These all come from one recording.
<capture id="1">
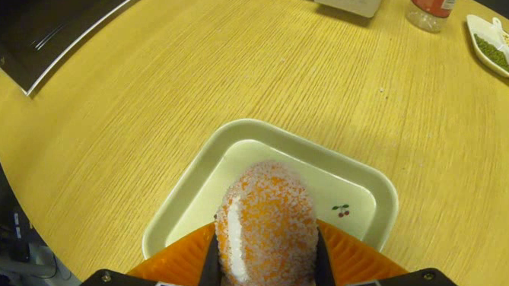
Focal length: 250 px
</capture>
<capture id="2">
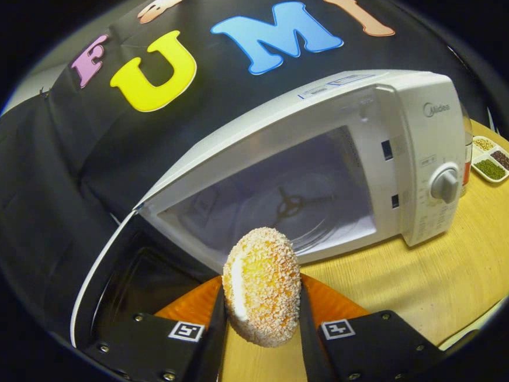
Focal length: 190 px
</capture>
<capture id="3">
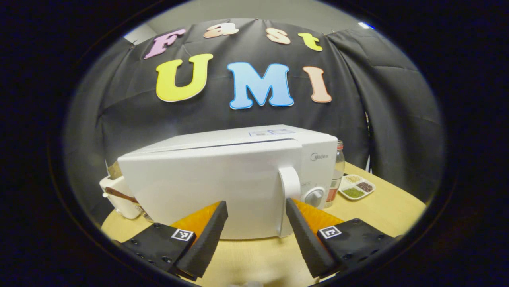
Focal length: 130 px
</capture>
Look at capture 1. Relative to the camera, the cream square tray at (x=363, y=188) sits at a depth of 17 cm.
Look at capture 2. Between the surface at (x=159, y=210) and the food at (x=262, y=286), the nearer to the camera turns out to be the food at (x=262, y=286).
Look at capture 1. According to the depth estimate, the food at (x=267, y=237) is 11 cm from the camera.
